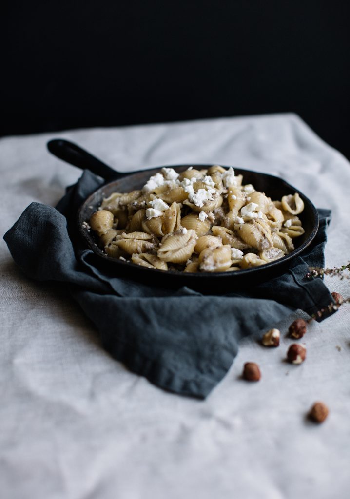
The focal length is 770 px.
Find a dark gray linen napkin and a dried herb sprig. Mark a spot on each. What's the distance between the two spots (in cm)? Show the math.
Dark gray linen napkin: pixel (161, 315), depth ≈ 58.5 cm
Dried herb sprig: pixel (328, 310), depth ≈ 60.6 cm
Gap in the image plane ≈ 13.2 cm
Depth gap = 60.6 - 58.5 = 2.1 cm
Total distance = √(gap in the image plane² + depth gap²) = √(13.2² + 2.1²) = 13.4 cm
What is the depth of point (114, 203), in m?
0.718
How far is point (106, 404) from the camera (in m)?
0.544
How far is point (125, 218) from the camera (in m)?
0.703
